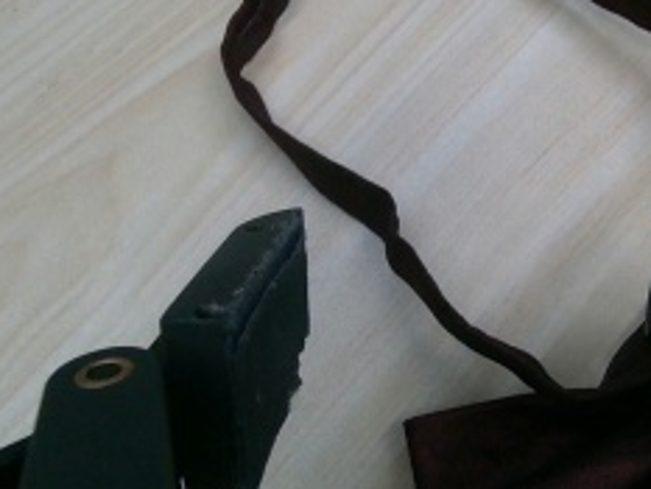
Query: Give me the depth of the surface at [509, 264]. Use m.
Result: I'd say 0.141 m.
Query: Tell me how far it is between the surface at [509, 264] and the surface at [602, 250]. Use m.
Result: Roughly 0.023 m.
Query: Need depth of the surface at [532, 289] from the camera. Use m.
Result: Looks like 0.138 m.
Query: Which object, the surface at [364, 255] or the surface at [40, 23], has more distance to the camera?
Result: Looks like the surface at [40, 23].
